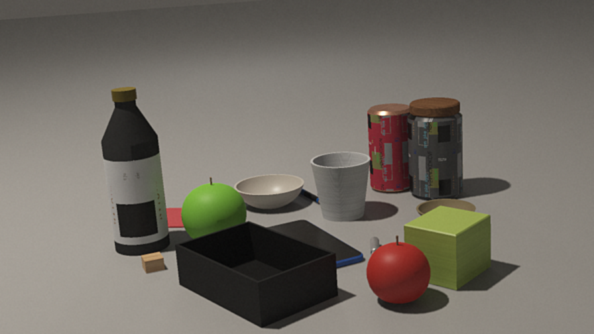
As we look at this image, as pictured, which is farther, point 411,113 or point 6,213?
point 6,213

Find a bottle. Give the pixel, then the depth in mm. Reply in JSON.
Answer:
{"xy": [134, 179], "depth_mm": 982}

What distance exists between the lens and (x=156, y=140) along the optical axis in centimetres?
99.9

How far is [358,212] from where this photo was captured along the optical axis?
3.556 feet

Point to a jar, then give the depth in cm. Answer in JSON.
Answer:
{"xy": [435, 148], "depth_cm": 111.4}

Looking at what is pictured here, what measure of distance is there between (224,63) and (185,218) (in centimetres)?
164.4

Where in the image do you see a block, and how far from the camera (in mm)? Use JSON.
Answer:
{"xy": [152, 262], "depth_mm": 951}

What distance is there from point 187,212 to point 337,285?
239 mm

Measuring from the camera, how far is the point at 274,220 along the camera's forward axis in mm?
1104

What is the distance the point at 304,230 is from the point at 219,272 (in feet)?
0.716

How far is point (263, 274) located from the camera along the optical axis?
3.010 feet

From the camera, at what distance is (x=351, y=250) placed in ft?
3.143

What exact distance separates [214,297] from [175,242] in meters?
0.206

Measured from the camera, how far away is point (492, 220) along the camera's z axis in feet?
3.440

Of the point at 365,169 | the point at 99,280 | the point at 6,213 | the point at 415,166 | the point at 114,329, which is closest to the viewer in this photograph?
the point at 114,329

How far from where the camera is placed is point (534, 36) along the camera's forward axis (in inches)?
108.65

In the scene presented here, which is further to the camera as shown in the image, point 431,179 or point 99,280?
point 431,179

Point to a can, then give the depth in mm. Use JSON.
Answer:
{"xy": [388, 148], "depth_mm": 1163}

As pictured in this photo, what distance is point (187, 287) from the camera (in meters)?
0.899

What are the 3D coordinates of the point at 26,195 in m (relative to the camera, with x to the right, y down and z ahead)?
(-0.432, 0.046, 1.296)

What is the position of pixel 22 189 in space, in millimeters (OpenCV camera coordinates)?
(-451, 38, 1331)
